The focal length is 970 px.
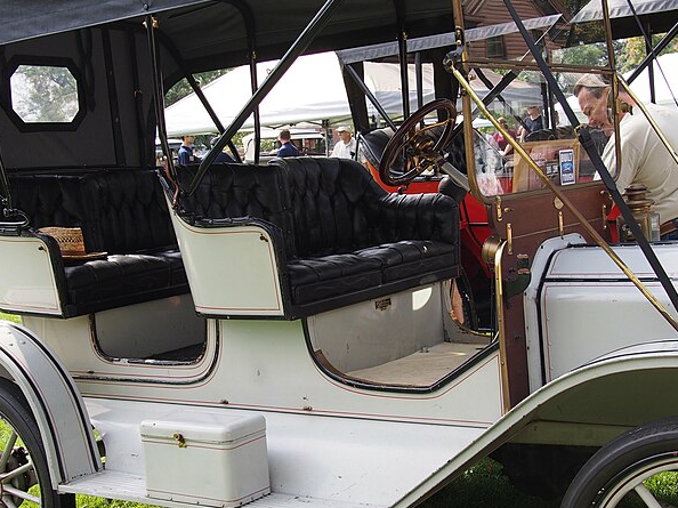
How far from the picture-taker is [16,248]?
3.83 meters

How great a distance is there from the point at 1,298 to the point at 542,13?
2.42 meters

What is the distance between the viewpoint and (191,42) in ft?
16.1

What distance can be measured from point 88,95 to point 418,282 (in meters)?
1.91

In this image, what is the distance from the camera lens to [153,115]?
5010 mm

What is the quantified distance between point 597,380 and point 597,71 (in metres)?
1.50

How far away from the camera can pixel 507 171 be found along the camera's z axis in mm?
3003

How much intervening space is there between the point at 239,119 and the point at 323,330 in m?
0.86

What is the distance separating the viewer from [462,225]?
6.06 meters

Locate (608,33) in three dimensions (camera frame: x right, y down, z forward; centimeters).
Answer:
(102, -83, 362)

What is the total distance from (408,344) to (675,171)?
4.79ft

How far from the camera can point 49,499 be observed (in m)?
3.31

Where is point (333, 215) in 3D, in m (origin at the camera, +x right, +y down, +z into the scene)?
(-0.02, -0.19, 4.75)

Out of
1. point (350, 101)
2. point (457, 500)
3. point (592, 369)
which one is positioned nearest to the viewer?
point (592, 369)

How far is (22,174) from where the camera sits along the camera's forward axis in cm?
451

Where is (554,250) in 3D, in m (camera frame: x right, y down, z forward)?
(0.68, -0.01, 3.03)

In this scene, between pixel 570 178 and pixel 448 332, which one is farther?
pixel 448 332

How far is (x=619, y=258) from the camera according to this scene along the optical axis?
2798 millimetres

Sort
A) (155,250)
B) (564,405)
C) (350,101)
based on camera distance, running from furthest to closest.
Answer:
(350,101), (155,250), (564,405)

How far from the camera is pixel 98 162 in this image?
4.83m

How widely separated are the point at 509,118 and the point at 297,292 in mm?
926

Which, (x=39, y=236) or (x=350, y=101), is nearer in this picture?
(x=39, y=236)

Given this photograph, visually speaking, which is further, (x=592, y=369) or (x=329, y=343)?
(x=329, y=343)
